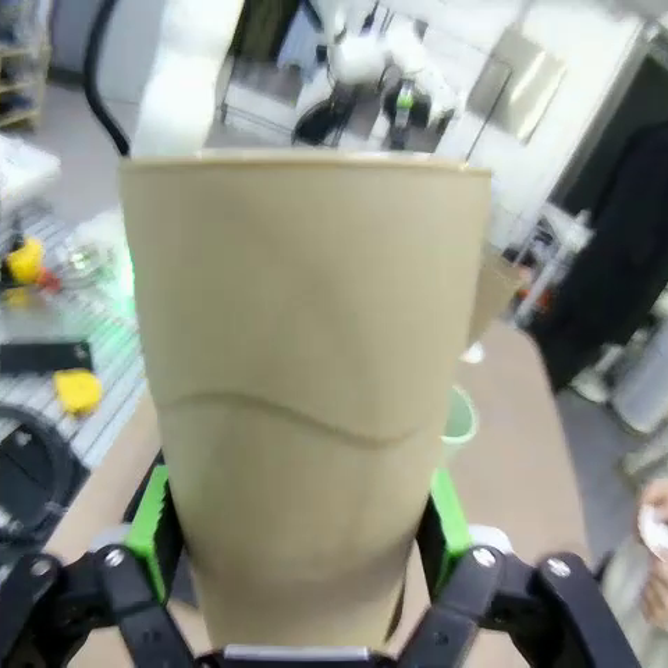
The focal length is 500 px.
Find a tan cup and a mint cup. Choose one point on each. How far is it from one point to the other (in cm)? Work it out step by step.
Tan cup: pixel (308, 277), depth ≈ 7.2 cm
Mint cup: pixel (462, 420), depth ≈ 43.1 cm
Gap across the image ≈ 16.5 cm
Depth gap = 43.1 − 7.2 = 35.9 cm
Distance = √(gap across the image² + depth gap²) = √(16.5² + 35.9²) = 39.5 cm
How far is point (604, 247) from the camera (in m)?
1.87
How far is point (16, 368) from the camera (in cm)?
63.6
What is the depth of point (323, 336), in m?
0.08
